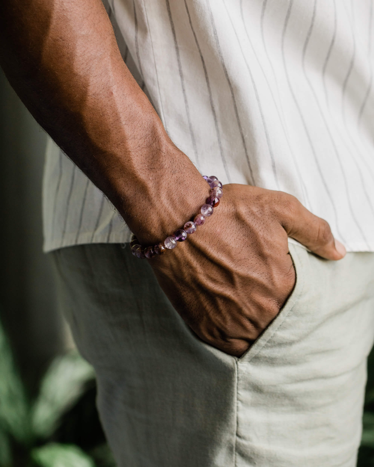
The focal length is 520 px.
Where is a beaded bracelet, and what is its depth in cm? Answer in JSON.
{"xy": [187, 226], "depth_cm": 34.0}
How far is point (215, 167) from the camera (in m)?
0.39
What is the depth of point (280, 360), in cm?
38.2
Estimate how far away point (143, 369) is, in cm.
41.4
